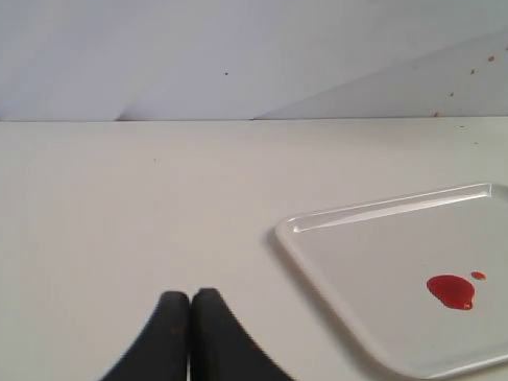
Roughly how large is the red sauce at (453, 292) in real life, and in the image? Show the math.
True size: about 3.1 cm
Edge pixels: (431, 292), (474, 292)
Size in pixels = 474 - 431 = 43 px
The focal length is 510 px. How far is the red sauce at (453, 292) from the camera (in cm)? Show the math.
Depth = focal length * true size / size in pixels = 510 * 3.1 / 43 = 36.8 cm
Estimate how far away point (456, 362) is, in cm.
32.5
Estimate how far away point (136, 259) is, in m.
0.426
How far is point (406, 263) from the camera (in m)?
0.411
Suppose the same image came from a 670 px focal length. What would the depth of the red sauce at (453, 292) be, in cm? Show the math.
Depth = focal length * true size / size in pixels = 670 * 3.1 / 43 = 48.3 cm
